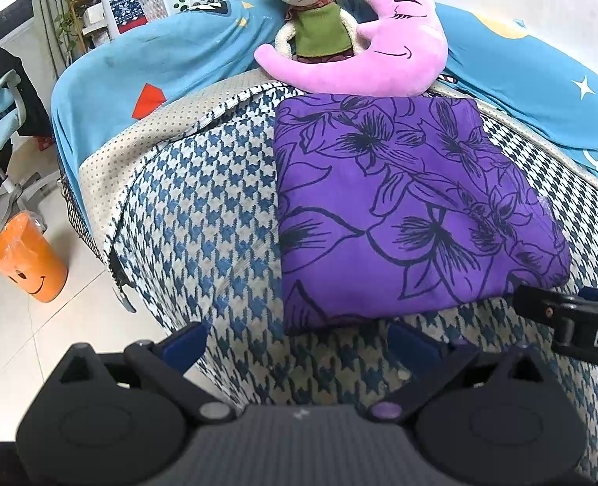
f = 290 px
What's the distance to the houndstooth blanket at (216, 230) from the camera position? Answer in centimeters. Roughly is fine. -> The photo places the houndstooth blanket at (216, 230) at a depth of 26cm.
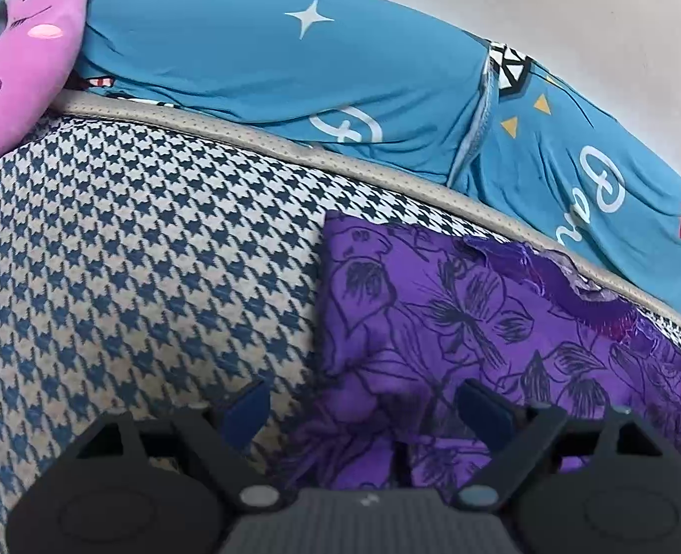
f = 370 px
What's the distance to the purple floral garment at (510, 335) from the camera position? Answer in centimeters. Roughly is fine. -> The photo places the purple floral garment at (510, 335) at a depth of 25cm.
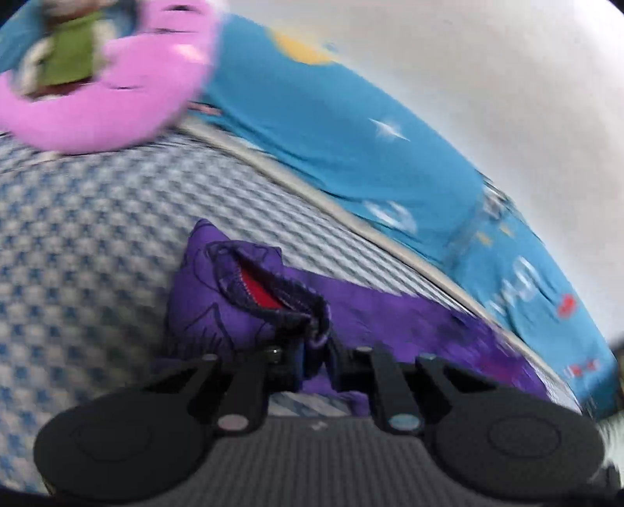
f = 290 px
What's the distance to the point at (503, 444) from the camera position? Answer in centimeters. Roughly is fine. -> The photo places the point at (503, 444) at a depth of 5cm.
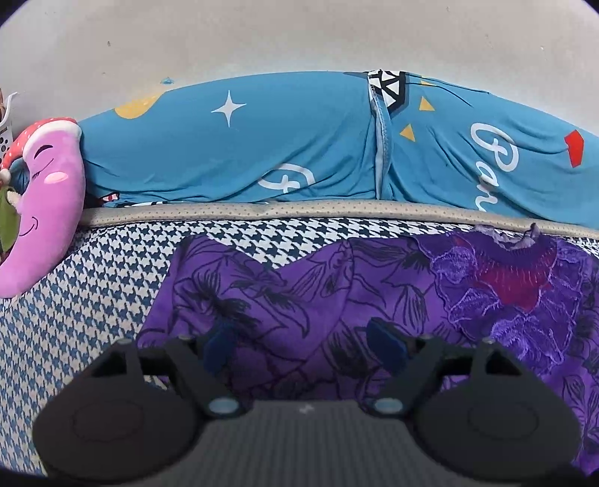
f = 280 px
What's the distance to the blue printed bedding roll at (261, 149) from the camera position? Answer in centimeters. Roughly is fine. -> The photo places the blue printed bedding roll at (261, 149) at a depth of 34cm.
